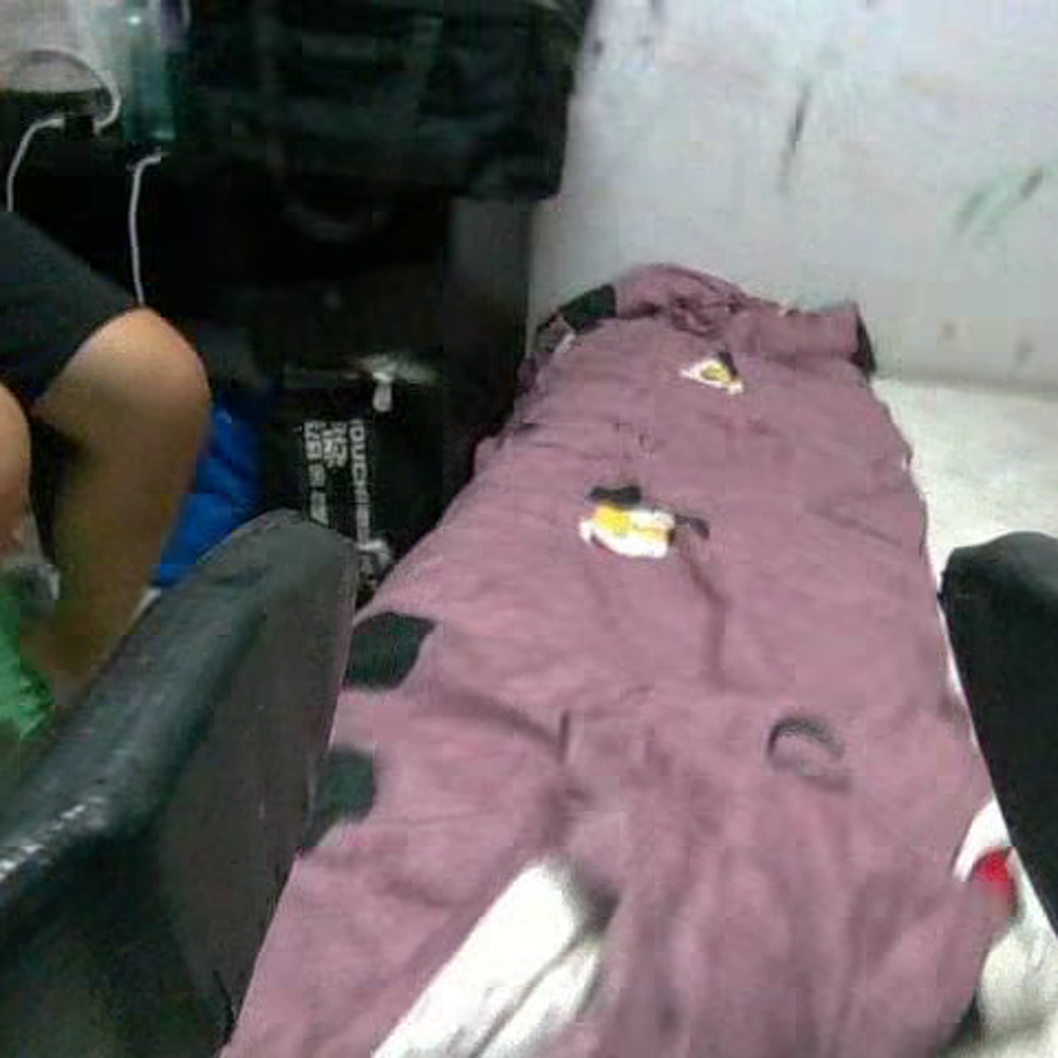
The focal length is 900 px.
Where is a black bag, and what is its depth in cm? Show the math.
Position in the image: (439, 93)
Edges: (192, 100), (567, 100)
Size in the image = 567 − 192 = 375 px
Actual size ≈ 44.7 cm
Distance from the camera = focal length × actual size / size in the image = 900 × 44.7 / 375 = 107.3 cm
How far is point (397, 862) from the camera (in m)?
0.40
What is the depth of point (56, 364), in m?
0.77
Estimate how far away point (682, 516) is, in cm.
79.5
